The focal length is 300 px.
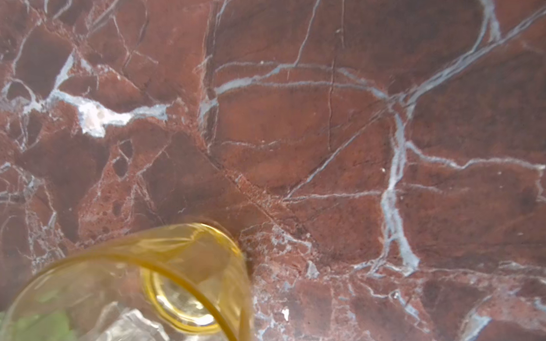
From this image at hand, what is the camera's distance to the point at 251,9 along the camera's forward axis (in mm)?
170

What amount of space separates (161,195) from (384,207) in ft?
0.42

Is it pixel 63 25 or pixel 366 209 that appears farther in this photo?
pixel 63 25

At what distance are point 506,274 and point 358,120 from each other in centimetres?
9.9

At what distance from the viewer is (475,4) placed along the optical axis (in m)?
0.15

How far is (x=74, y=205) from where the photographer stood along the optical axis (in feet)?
0.62

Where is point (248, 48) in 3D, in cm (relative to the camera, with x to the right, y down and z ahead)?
(-1.5, -6.1, 17.0)

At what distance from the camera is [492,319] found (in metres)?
0.15

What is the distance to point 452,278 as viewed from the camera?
0.15 m

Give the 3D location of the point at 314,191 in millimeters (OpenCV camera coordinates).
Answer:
(21, 12, 165)

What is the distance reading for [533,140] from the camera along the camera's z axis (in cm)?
15.0

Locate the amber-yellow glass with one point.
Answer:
(126, 329)

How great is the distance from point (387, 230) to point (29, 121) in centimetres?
23.9

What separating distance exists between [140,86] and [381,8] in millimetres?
137

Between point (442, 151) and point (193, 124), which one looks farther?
point (193, 124)

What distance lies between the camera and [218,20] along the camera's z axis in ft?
0.57

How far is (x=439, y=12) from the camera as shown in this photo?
156mm
